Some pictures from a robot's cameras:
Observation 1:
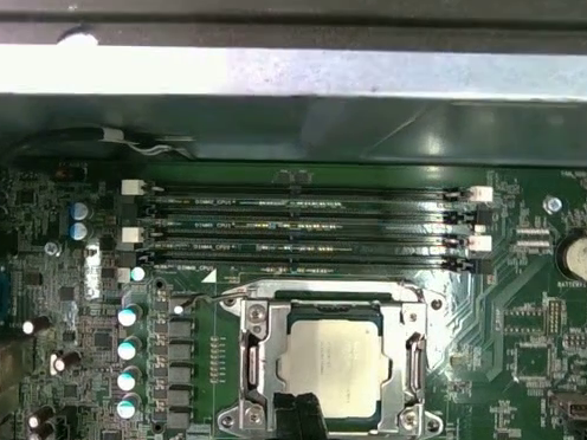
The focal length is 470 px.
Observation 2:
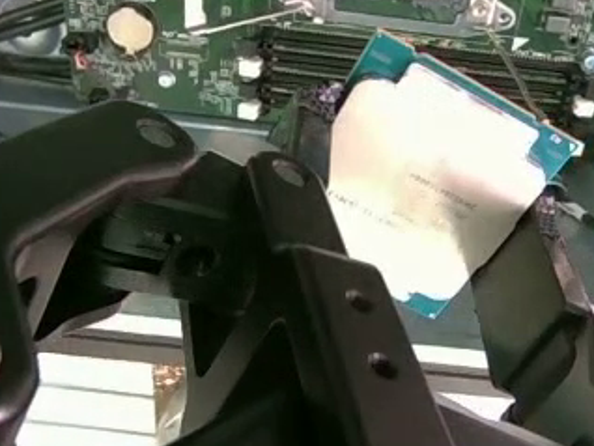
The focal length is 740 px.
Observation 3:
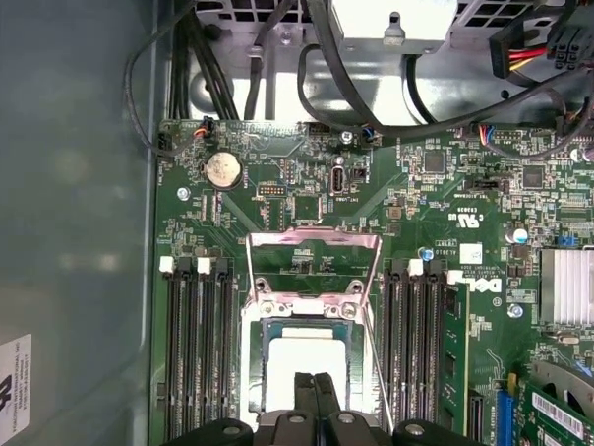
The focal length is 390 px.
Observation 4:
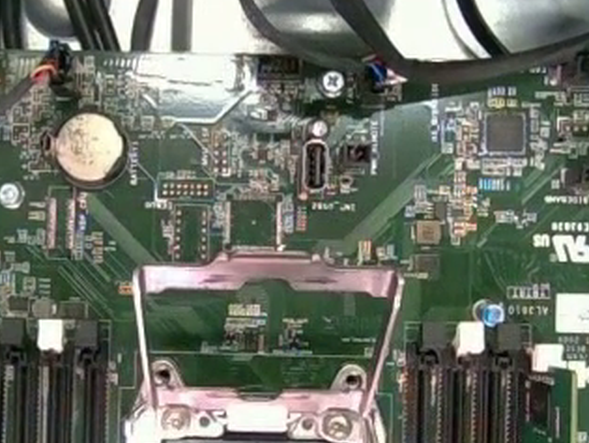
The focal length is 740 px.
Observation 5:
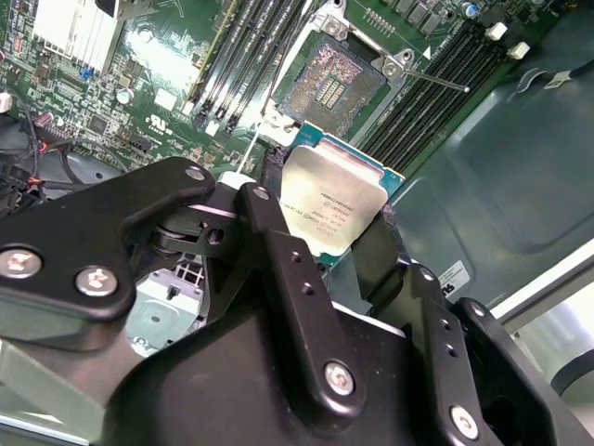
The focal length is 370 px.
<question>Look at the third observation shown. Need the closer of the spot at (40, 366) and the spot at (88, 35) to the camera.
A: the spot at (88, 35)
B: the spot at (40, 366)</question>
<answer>B</answer>
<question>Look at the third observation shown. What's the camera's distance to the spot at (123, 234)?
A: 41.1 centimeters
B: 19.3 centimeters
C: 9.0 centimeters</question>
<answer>B</answer>
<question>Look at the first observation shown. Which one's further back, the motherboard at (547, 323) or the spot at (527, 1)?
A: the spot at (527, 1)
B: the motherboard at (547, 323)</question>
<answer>B</answer>
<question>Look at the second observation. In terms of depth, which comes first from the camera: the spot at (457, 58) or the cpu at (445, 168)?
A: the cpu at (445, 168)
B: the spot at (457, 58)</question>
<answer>A</answer>
